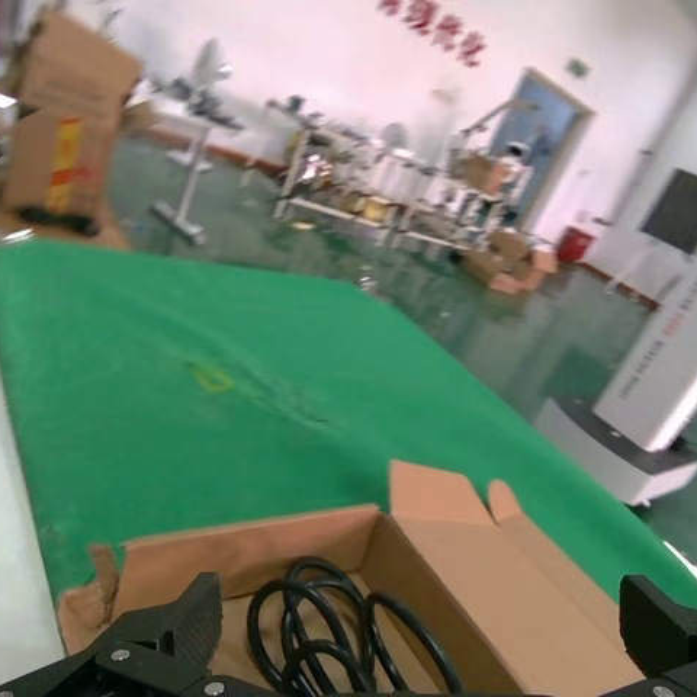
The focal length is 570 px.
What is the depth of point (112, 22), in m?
3.716
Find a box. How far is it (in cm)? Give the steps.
Pixel: (76, 80)
Endpoints: (40, 205), (91, 29)
Apparent size = sqrt((91 - 40)^2 + (205 - 29)^2) = 183 px
Physical size ≈ 44.6 cm
Depth = focal length * physical size / apparent size = 570 * 44.6 / 183 = 138.9 cm
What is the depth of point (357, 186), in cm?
468.6
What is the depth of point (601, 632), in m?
0.455
